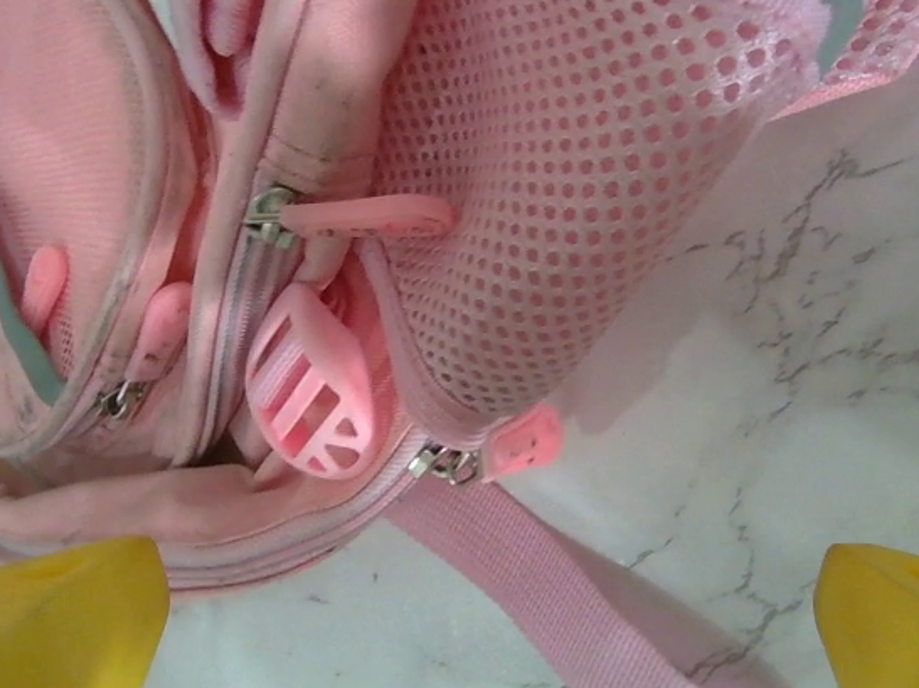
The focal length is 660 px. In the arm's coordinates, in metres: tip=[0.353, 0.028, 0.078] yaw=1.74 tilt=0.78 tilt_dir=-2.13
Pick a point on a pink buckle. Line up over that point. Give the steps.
Pink buckle: at (307, 374)
Where the gripper would land: (669, 497)
Gap right in the image: about -0.046 m
Gap up in the image: about 0.028 m
Image right, in the arm's axes = (cos(yaw), sin(yaw)) = (cos(1.74), sin(1.74)) = (-0.168, 0.986)
Image up, in the arm's axes = (-sin(yaw), cos(yaw)) = (-0.986, -0.168)
Move = gap right * image right + gap up * image up = -0.046 * (-0.168, 0.986) + 0.028 * (-0.986, -0.168) = (-0.020, -0.050) m
Target = tip + move = (0.353, 0.028) + (-0.020, -0.050) = (0.333, -0.022) m
Distance to move = sqrt((-0.020)^2 + (-0.050)^2) = 0.054 m
Lined up already (within 0.02 m)? 0.054 >= 0.02, so no
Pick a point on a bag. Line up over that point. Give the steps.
Bag: at (313, 184)
Where the gripper would land: (669, 497)
Gap right in the image: about -0.041 m
Gap up in the image: about 0.063 m
Image right, in the arm's axes = (cos(yaw), sin(yaw)) = (cos(1.74), sin(1.74)) = (-0.168, 0.986)
Image up, in the arm's axes = (-sin(yaw), cos(yaw)) = (-0.986, -0.168)
Move = gap right * image right + gap up * image up = -0.041 * (-0.168, 0.986) + 0.063 * (-0.986, -0.168) = (-0.055, -0.051) m
Target = tip + move = (0.353, 0.028) + (-0.055, -0.051) = (0.298, -0.023) m
Distance to move = sqrt((-0.055)^2 + (-0.051)^2) = 0.075 m
Lined up already (within 0.02 m)? 0.075 >= 0.02, so no
